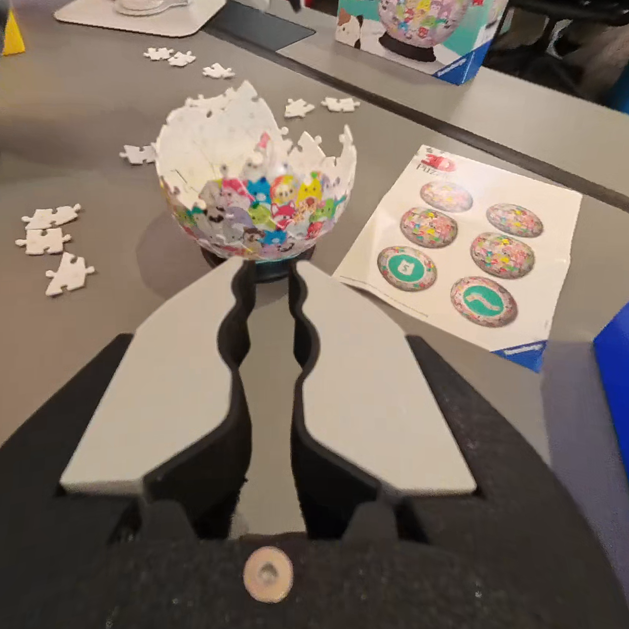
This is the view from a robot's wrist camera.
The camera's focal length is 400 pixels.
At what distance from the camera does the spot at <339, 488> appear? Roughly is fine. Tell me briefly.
71 mm or so.
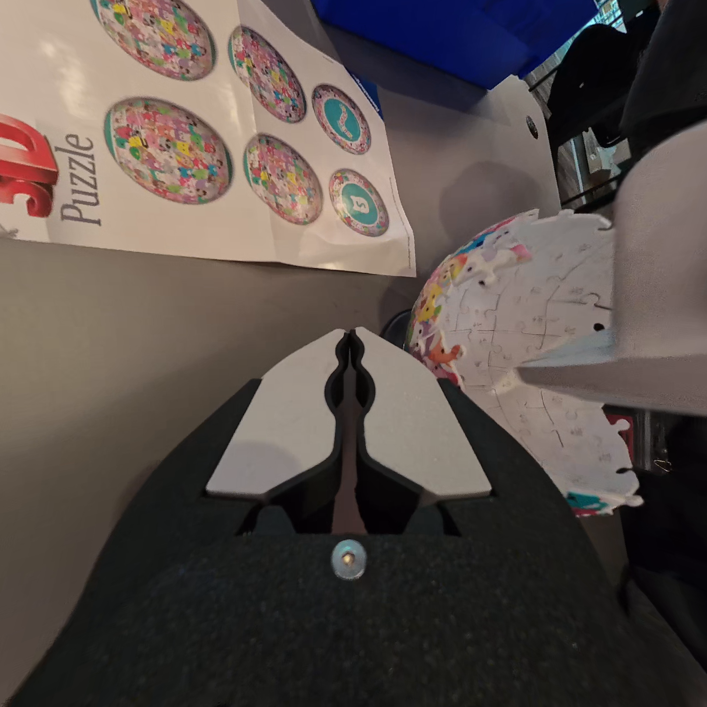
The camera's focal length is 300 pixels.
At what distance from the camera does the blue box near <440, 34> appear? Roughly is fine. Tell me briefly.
241 mm or so.
